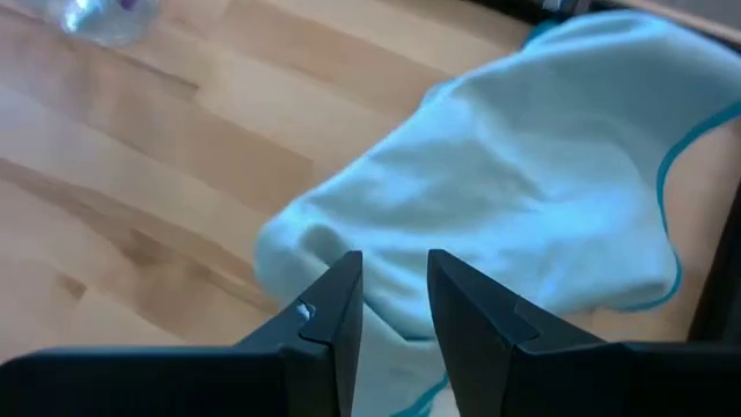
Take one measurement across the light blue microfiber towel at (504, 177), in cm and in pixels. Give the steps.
True size ≈ 13.6 cm
Edges: (449, 81), (580, 309)
Size in the image = √((580 - 449)² + (309 - 81)²) = 263 px
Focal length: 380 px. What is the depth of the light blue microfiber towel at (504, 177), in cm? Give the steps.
Distance = focal length × true size / size in the image = 380 × 13.6 / 263 = 19.7 cm
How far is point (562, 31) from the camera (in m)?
0.20
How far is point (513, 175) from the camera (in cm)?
20.2
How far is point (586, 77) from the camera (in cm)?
19.8
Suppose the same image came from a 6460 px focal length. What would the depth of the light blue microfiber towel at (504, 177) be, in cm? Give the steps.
Distance = focal length × true size / size in the image = 6460 × 13.6 / 263 = 334.1 cm
